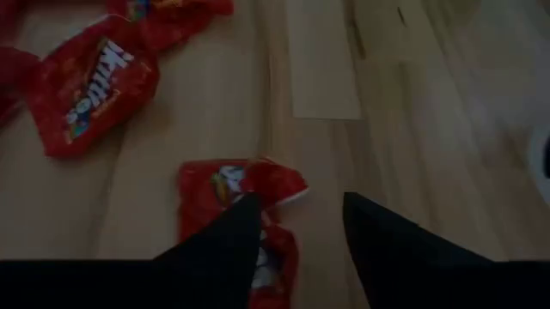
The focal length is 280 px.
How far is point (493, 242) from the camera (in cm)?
14.0
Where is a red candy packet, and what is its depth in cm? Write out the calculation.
Pixel: (92, 82)
Endpoints: (37, 126), (144, 43)
Size in the image = sqrt((144 - 37)^2 + (126 - 43)^2) = 135 px
Real size ≈ 7.0 cm
Depth = focal length * real size / size in the image = 280 * 7.0 / 135 = 14.5 cm
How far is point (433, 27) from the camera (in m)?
0.211
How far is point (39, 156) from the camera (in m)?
0.139
